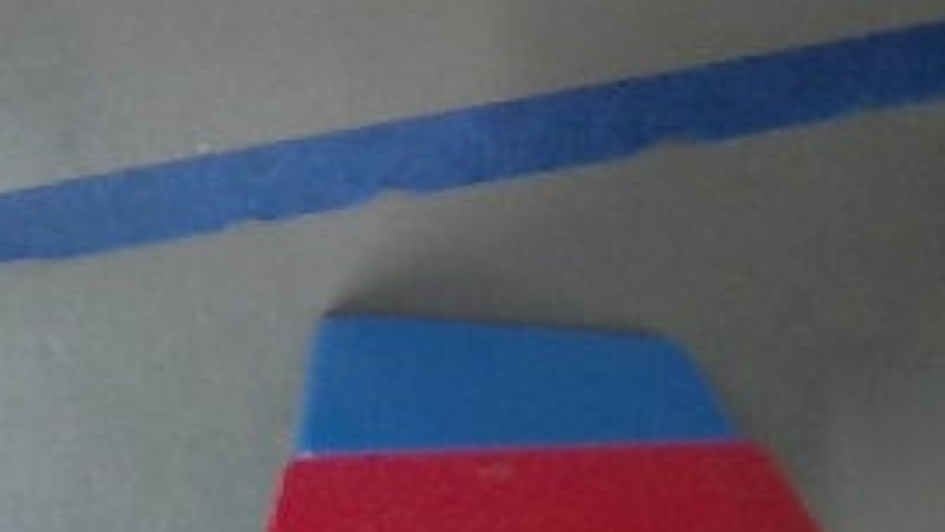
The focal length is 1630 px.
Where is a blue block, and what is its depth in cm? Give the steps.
Location: (397, 383)
Endpoints: (309, 385), (705, 385)
Size in pixels = 705 - 309 = 396 px
Physical size ≈ 5.0 cm
Depth = focal length × physical size / size in pixels = 1630 × 5.0 / 396 = 20.6 cm
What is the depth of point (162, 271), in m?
0.21
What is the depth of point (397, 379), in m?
0.19
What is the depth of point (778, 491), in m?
0.15
